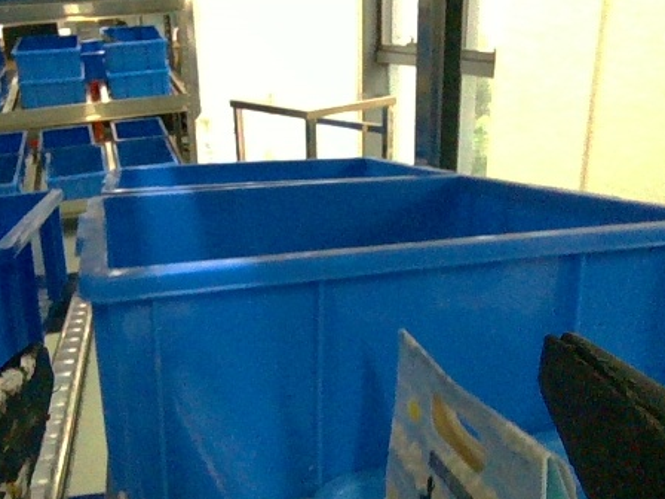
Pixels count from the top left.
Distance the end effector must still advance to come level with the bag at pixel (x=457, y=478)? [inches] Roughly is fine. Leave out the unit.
4

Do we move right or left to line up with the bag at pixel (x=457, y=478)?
right

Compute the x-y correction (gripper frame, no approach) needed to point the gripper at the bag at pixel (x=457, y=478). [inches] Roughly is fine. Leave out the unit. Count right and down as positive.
3, 6

